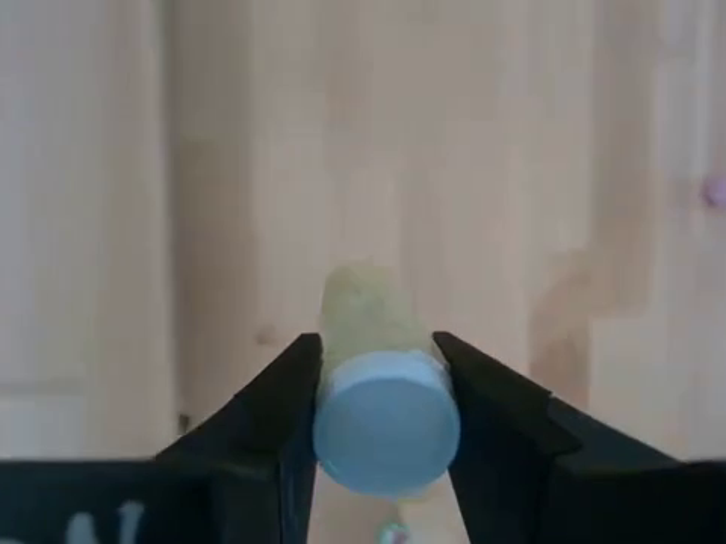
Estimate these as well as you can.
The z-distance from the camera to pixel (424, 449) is 0.084 meters.
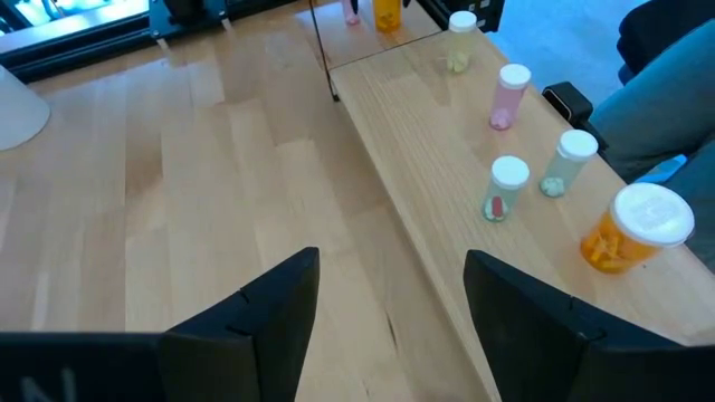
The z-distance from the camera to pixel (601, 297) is 0.273 meters.
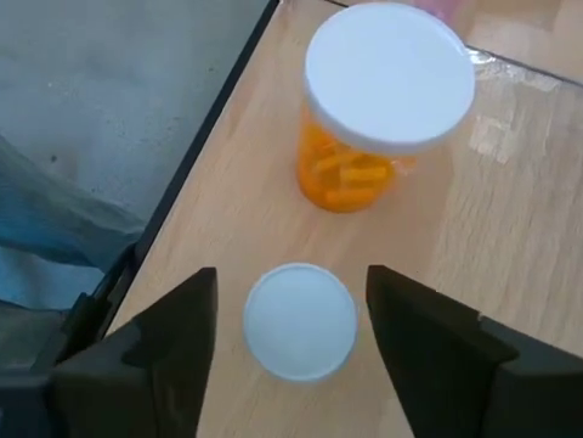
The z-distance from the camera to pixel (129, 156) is 1.030 meters.
